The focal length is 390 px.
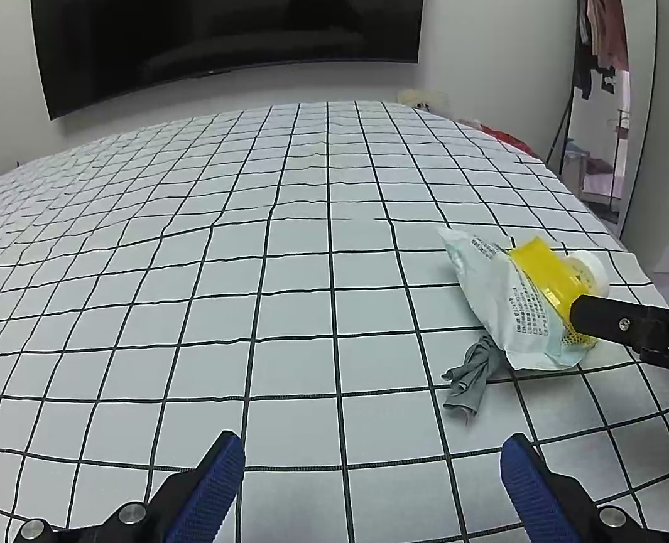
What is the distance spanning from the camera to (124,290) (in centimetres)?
25.3

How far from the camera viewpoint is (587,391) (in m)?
0.172

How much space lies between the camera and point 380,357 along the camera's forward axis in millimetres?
199

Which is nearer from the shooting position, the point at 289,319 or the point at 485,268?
the point at 485,268

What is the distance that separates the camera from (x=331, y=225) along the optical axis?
29.9 centimetres

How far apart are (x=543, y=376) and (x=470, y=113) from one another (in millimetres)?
1403

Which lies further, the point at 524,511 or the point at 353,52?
the point at 353,52

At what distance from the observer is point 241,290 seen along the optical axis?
0.804ft

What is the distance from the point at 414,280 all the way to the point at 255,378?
0.120 metres

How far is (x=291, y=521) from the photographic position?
0.432 feet

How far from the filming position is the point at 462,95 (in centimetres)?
129.8

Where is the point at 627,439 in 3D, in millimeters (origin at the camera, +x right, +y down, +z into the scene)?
(154, 83, 145)

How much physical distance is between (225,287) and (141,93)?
136.8 centimetres

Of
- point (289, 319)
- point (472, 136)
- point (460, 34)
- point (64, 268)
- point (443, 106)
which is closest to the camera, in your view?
point (289, 319)

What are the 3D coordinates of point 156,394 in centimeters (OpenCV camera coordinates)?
(-9.7, 6.2, 18.4)

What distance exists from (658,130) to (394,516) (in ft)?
5.883

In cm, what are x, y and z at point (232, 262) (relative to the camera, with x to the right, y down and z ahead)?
(-7.2, -0.8, 26.8)

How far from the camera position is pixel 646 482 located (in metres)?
0.123

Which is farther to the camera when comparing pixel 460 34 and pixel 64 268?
pixel 460 34

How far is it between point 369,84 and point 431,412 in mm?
1343

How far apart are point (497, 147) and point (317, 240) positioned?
0.315 m

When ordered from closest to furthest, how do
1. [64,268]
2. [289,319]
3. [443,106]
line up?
[289,319], [64,268], [443,106]

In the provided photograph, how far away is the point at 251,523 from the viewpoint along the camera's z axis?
0.131m
